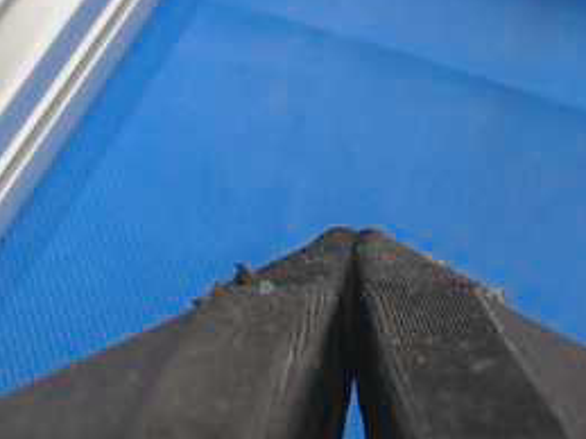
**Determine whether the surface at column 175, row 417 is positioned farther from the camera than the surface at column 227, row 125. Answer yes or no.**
No.

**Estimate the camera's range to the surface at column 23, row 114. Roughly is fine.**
26 centimetres.

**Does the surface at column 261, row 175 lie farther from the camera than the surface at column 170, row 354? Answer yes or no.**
Yes.

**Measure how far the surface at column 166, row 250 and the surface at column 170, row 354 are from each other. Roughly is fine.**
Roughly 18 centimetres in a straight line.

